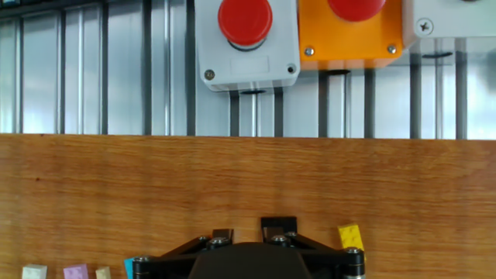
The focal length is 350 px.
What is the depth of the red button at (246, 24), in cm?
21.8
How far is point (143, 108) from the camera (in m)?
0.322
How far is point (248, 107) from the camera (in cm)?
31.8
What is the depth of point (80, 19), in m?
0.324
